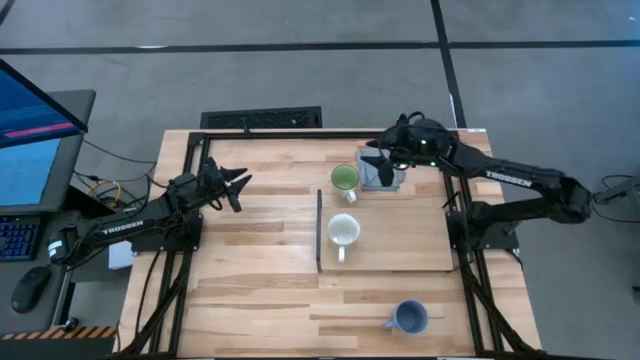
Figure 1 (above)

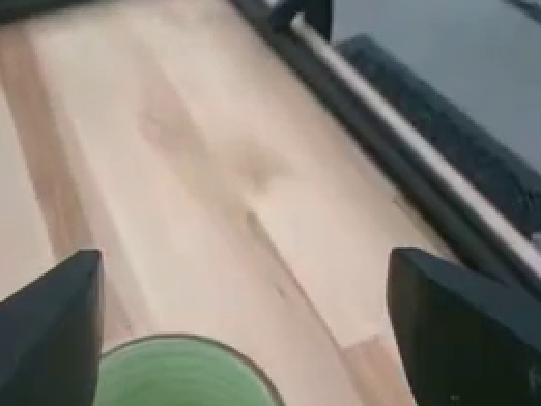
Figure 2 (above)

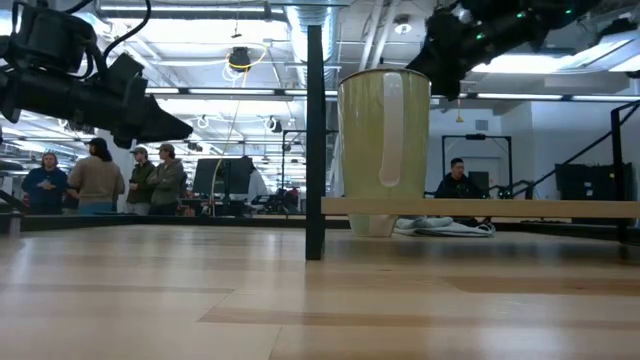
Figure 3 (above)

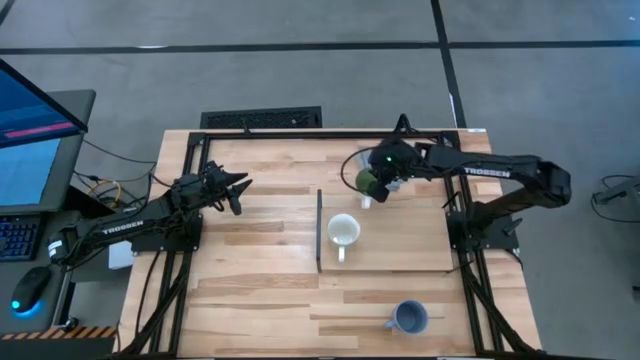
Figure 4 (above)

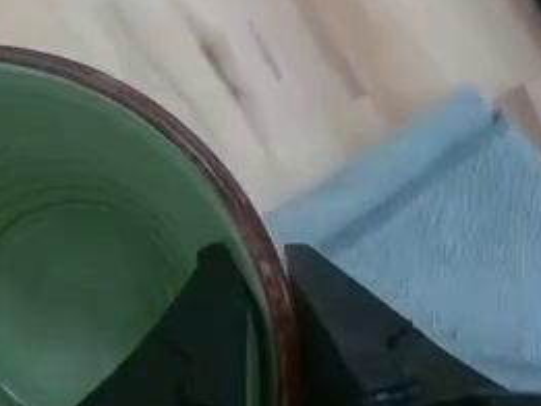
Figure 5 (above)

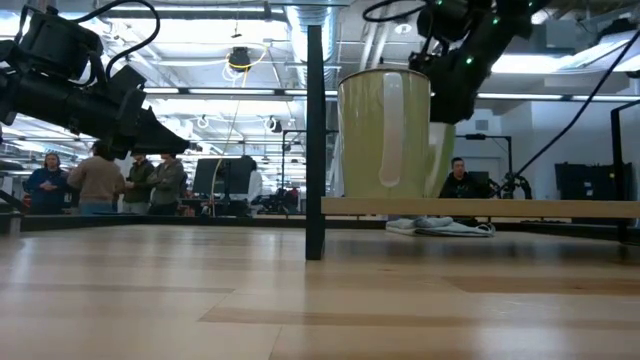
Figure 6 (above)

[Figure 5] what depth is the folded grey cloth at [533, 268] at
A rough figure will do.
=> I'd say 26 centimeters.
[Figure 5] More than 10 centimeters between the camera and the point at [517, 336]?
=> Yes
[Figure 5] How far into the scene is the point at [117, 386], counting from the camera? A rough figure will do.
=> Roughly 6 centimeters from the viewpoint.
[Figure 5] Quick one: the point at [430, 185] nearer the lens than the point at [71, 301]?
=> No
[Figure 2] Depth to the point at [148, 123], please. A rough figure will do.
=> The depth is 52 centimeters.
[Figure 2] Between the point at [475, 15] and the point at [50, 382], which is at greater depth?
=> The point at [475, 15] is the more distant one.
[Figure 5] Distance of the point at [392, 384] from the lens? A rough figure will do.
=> It's 7 centimeters away.
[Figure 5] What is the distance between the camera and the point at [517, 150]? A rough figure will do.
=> I'd say 27 centimeters.
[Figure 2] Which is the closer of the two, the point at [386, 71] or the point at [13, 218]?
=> Closer: the point at [13, 218]
